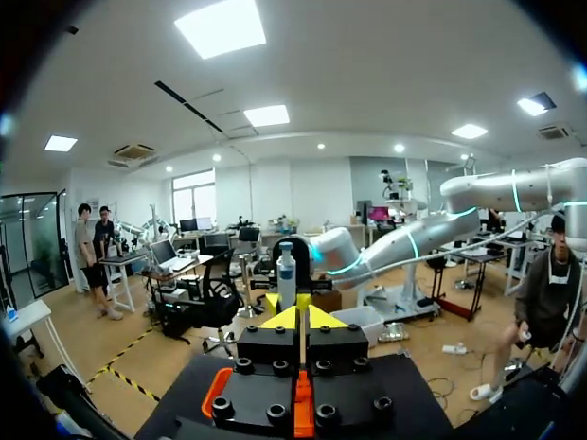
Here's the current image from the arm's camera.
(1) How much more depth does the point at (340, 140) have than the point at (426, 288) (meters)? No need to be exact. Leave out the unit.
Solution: 1.4
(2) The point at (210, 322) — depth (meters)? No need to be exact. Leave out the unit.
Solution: 1.2
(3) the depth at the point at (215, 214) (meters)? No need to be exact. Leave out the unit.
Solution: 5.3
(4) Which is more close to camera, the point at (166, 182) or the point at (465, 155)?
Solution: point at (465, 155)
